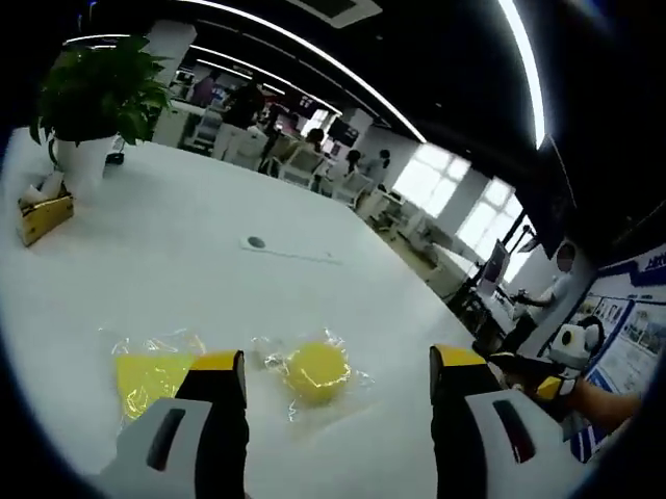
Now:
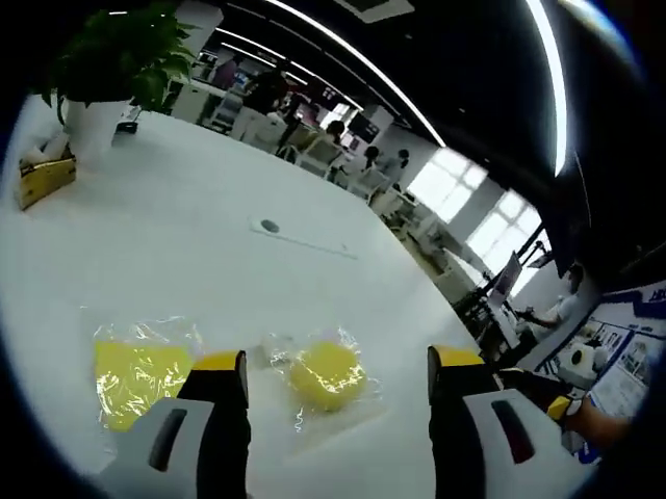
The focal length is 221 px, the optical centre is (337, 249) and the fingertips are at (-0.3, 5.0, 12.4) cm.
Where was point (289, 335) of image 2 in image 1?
[279, 339]
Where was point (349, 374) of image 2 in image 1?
[338, 370]
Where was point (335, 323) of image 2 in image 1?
[321, 325]
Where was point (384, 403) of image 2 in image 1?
[374, 394]
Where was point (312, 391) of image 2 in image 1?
[304, 387]
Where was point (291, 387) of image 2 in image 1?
[286, 384]
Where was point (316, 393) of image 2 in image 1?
[308, 388]
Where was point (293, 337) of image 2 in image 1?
[283, 340]
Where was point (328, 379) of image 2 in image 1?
[317, 376]
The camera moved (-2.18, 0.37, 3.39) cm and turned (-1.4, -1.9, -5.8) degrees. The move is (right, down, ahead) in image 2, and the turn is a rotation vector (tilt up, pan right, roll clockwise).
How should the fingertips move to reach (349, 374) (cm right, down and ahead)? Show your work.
Same point in image 1: (338, 370)
Lens distortion: too large to triangulate
Estimated depth ≈ 22.0 cm
Right of the camera ≈ 1.4 cm
Down from the camera ≈ 14.1 cm
Offset = (right, down, depth) − fingertips = (1.4, 14.1, 22.0) − (-0.3, 5.0, 12.4) = (1.7, 9.1, 9.6) cm
Would closing now pinch that exact spot? no
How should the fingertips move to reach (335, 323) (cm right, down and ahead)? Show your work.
Same point in image 1: (321, 325)
Lens distortion: too large to triangulate
Estimated depth ≈ 33.4 cm
Right of the camera ≈ -0.2 cm
Down from the camera ≈ 11.7 cm
Offset = (right, down, depth) − fingertips = (-0.2, 11.7, 33.4) − (-0.3, 5.0, 12.4) = (0.1, 6.7, 21.0) cm
Would closing now pinch that exact spot? no
